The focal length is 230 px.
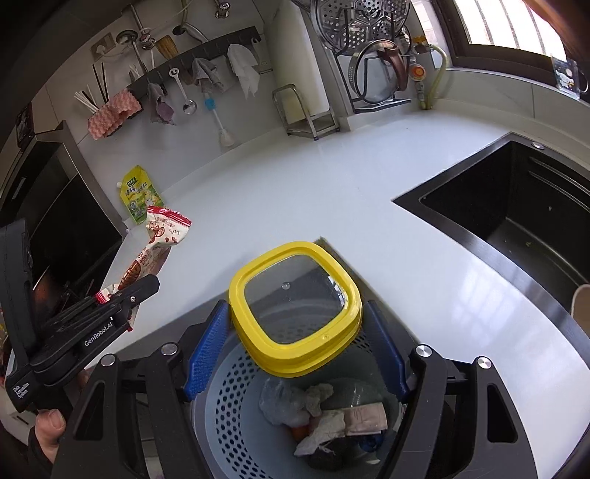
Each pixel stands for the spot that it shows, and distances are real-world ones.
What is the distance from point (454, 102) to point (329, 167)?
486 mm

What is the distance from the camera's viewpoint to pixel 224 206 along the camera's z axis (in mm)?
416

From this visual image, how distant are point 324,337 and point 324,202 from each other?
0.745 ft

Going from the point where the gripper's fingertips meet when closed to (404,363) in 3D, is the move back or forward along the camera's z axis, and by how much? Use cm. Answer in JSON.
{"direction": "back", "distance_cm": 6.4}

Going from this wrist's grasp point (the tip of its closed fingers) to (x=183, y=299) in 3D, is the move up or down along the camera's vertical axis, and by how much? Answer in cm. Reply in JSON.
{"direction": "down", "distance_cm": 2.2}

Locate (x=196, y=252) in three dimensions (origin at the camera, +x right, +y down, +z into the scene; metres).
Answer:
(-0.151, 0.002, 0.321)

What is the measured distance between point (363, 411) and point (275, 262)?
33.5cm

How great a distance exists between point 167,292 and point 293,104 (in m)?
0.56

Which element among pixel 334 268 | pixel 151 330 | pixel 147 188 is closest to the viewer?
pixel 334 268

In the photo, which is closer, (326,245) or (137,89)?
(326,245)

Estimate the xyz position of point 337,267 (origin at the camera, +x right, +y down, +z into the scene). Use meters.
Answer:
(0.022, 0.009, 0.120)

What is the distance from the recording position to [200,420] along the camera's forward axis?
0.20 m

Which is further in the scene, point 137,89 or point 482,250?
point 137,89

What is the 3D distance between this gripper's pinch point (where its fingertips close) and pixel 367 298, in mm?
80

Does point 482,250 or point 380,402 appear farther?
point 380,402

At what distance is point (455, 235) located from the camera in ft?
0.57

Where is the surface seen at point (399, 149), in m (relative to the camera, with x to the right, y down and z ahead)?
(0.186, -0.183, 0.346)

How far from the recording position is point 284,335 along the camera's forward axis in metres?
0.10

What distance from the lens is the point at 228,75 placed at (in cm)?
52.0

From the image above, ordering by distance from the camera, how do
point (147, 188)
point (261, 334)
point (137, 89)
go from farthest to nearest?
point (147, 188) → point (137, 89) → point (261, 334)

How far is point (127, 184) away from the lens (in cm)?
58.2

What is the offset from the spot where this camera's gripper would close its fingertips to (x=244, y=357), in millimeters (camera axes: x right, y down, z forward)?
(-73, 111, 158)

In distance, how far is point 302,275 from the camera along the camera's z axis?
121 millimetres

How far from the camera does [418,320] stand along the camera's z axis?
0.454ft

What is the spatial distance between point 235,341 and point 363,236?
20.4cm

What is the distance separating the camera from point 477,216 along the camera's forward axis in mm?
298

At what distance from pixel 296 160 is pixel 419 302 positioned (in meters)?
0.40
